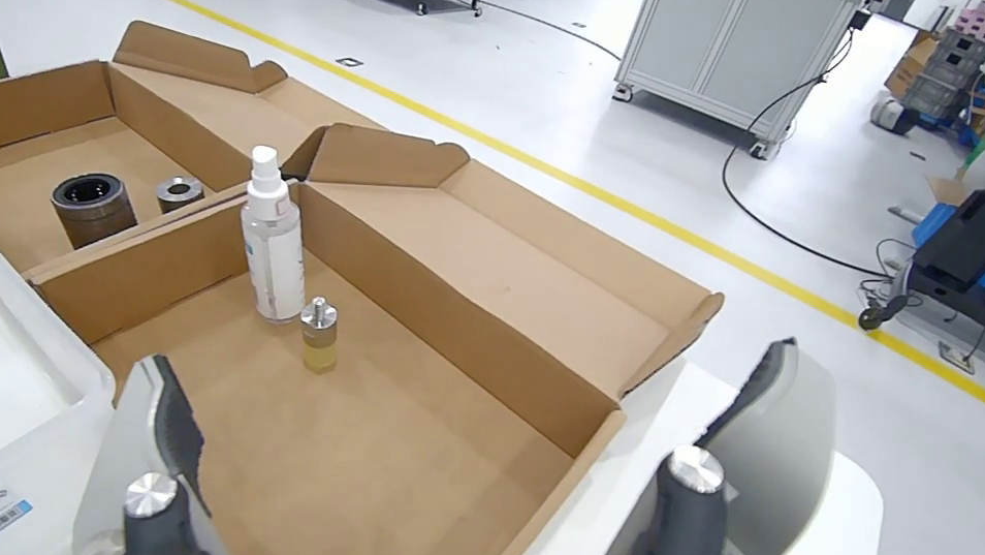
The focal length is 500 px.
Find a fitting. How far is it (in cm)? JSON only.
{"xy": [318, 336], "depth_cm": 35.6}
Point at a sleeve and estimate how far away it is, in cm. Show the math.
Location: (94, 211)
Opposite edges: (60, 220), (127, 192)
Size in pixels = sqrt((127 - 60)^2 + (220 - 192)^2) = 73 px
Actual size ≈ 5.2 cm
Distance = focal length * actual size / size in pixels = 500 * 5.2 / 73 = 35.6 cm
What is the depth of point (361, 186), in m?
0.482
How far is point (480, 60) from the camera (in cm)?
290.2
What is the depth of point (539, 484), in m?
0.344
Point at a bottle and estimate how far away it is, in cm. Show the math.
Location: (272, 254)
Opposite edges: (242, 236), (301, 231)
Size in pixels = sqrt((301 - 242)^2 + (236 - 231)^2) = 59 px
Actual size ≈ 4.2 cm
Distance = focal length * actual size / size in pixels = 500 * 4.2 / 59 = 35.6 cm
